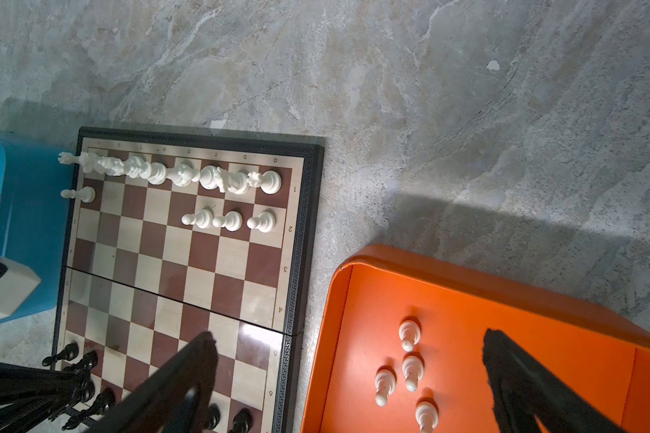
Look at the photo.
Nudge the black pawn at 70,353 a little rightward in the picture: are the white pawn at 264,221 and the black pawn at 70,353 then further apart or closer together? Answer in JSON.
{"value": "closer together"}
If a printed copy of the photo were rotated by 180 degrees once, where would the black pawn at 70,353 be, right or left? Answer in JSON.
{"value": "right"}
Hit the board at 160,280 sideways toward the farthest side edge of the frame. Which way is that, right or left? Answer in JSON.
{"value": "right"}
